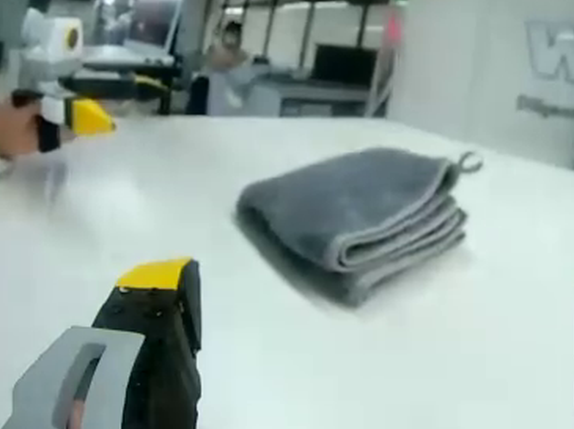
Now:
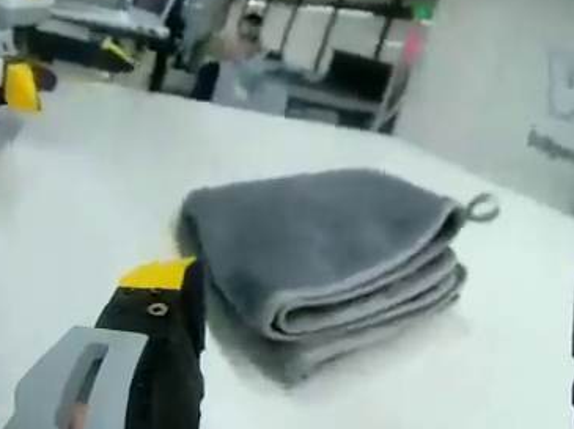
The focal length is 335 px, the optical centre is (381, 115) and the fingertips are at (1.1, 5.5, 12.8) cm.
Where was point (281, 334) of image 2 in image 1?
[343, 267]
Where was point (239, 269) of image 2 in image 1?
[300, 232]
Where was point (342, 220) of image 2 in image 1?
[364, 187]
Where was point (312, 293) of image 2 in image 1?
[359, 234]
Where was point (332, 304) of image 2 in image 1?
[374, 241]
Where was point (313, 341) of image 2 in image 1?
[367, 268]
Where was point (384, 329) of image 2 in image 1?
[413, 256]
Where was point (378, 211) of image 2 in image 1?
[390, 177]
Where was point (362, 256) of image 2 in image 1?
[387, 209]
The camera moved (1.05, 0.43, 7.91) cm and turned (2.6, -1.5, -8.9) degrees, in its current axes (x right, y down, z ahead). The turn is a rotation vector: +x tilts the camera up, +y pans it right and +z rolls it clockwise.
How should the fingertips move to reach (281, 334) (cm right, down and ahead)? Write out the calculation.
In image 1: (343, 267)
Lens distortion: too large to triangulate
Depth by eye ≈ 13.2 cm
Right of the camera ≈ -4.9 cm
Down from the camera ≈ 10.7 cm
From the fingertips = (right, down, depth) - fingertips = (-4.9, 10.7, 13.2) - (1.1, 5.5, 12.8) = (-6.0, 5.2, 0.4) cm
If I closed now, would that point be between the fingertips? no
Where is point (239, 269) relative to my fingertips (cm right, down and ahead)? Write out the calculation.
In image 1: (300, 232)
Lens distortion: too large to triangulate
Depth by eye ≈ 15.6 cm
Right of the camera ≈ -7.7 cm
Down from the camera ≈ 8.4 cm
From the fingertips = (right, down, depth) - fingertips = (-7.7, 8.4, 15.6) - (1.1, 5.5, 12.8) = (-8.8, 2.9, 2.8) cm
If I closed now, would that point be between the fingertips? no
